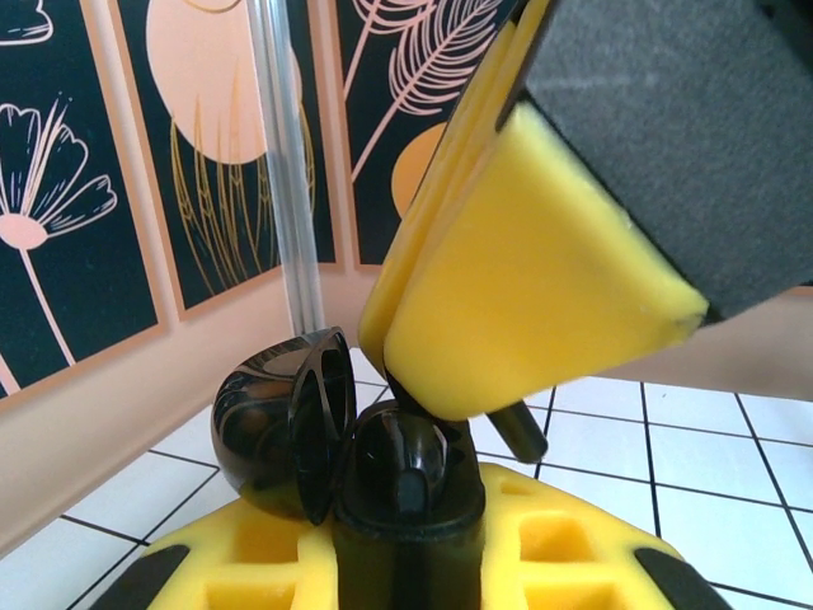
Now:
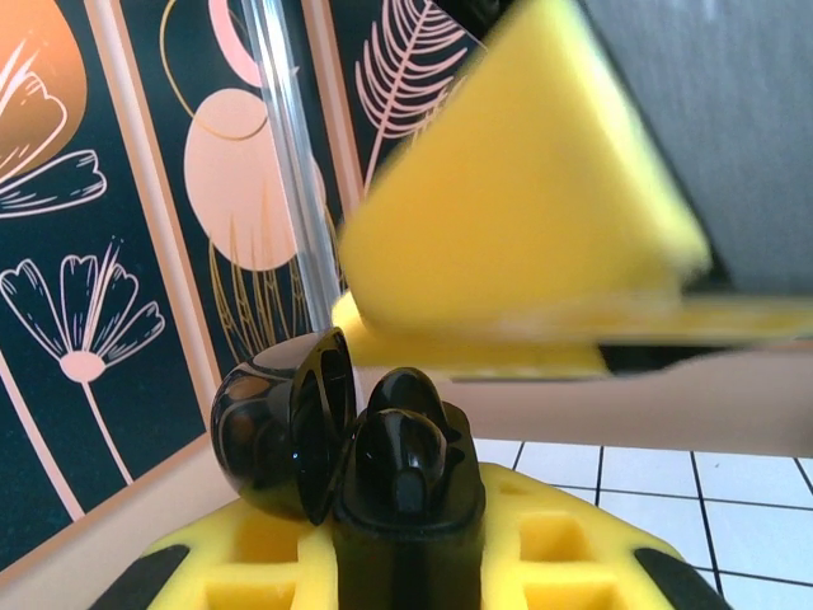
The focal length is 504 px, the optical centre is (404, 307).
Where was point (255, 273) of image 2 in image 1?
[220, 166]
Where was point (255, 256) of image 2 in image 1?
[221, 146]
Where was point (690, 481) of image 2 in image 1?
[637, 407]
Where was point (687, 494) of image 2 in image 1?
[634, 419]
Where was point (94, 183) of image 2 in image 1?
[38, 25]
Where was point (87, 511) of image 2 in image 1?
[22, 387]
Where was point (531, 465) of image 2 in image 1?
hidden
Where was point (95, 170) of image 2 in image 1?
[39, 10]
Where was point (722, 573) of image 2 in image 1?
[658, 486]
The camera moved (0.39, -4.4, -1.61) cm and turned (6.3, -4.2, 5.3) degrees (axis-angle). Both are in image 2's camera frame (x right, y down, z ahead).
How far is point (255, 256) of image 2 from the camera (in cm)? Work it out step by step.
In image 1: (221, 146)
Lens distortion: small
With the camera's turn undone = (221, 146) rotated by (-6.3, 4.2, -5.3) degrees = (255, 223)
Shift in y = 223 − 256 = -33 px
Pixels from centre = 223 − 307 = -84 px
Depth = (focal length × move down − pixels from centre × move ahead) / shift = (504 × (-4.4) − (-84) × (-1.61)) / (-33) = (-2217.6 − 135.24) / (-33) = -2352.84 / (-33) = 71.3 cm
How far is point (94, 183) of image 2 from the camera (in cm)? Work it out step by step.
In image 1: (38, 25)
Lens distortion: small
With the camera's turn undone = (38, 25) rotated by (-6.3, 4.2, -5.3) degrees = (88, 134)
Shift in y = 134 − 183 = -49 px
Pixels from centre = 134 − 307 = -173 px
Depth = (focal length × move down − pixels from centre × move ahead) / shift = (504 × (-4.4) − (-173) × (-1.61)) / (-49) = (-2217.6 − 278.53) / (-49) = -2496.13 / (-49) = 50.9 cm
